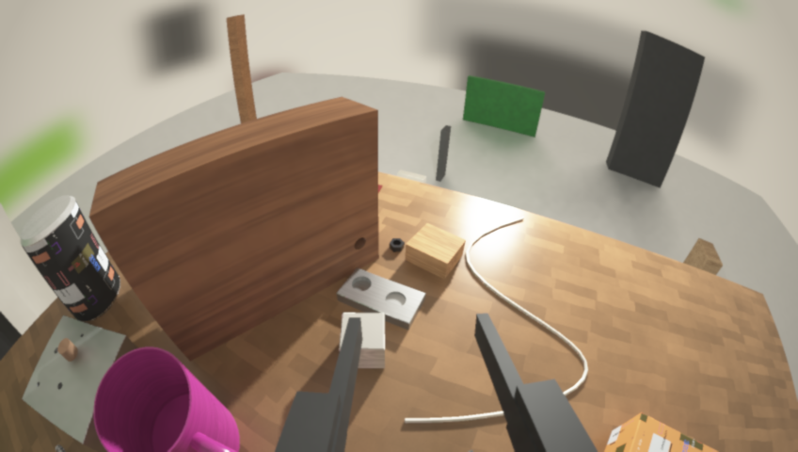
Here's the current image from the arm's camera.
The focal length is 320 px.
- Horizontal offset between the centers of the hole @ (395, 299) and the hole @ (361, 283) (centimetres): 3.3
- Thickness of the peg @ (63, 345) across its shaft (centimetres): 1.6
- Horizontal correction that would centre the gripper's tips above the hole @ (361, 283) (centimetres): 8.3
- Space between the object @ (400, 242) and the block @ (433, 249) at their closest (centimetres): 0.9
